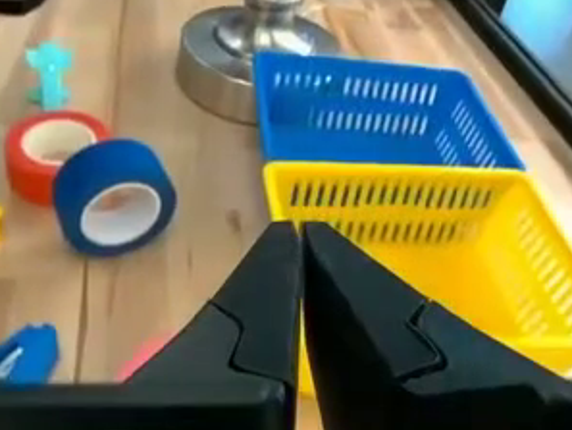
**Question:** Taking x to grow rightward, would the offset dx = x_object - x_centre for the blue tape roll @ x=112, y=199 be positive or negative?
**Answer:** negative

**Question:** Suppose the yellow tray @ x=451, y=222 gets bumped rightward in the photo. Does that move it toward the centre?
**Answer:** no

